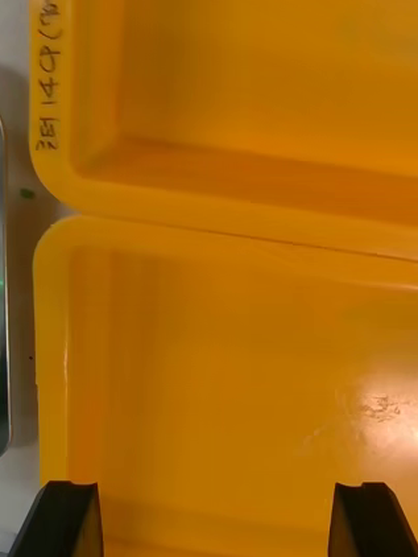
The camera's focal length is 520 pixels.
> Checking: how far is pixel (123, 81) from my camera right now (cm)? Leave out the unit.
25.7
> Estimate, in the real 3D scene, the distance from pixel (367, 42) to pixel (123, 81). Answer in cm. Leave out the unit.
12.1
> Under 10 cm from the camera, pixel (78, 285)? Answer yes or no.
No
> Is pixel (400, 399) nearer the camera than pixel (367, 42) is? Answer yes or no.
No
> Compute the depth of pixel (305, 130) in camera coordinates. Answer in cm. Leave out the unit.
26.0
